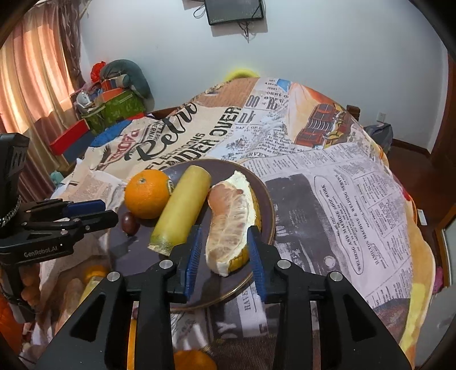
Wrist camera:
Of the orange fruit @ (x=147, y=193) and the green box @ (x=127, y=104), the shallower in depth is the orange fruit.
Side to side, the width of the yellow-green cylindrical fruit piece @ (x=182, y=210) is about 3.5cm.
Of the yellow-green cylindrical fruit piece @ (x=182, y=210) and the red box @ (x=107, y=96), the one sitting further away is the red box.
